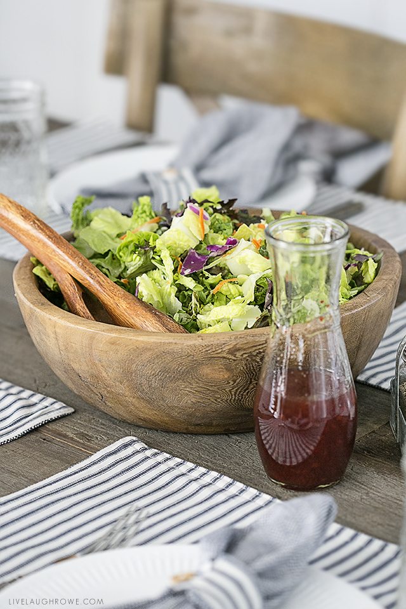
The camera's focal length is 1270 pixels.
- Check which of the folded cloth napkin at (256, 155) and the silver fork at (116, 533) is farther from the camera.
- It would be the folded cloth napkin.
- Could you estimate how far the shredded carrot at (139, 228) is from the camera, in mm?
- It's 978 millimeters away.
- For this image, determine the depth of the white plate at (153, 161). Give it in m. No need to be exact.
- It's about 1.35 meters away.
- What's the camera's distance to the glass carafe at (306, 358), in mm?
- Somewhere near 814 millimeters.
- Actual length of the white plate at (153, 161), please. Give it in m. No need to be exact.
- Best guess, 0.27 meters.
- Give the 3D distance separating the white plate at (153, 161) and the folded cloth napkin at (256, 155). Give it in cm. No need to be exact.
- Roughly 12 centimeters in a straight line.
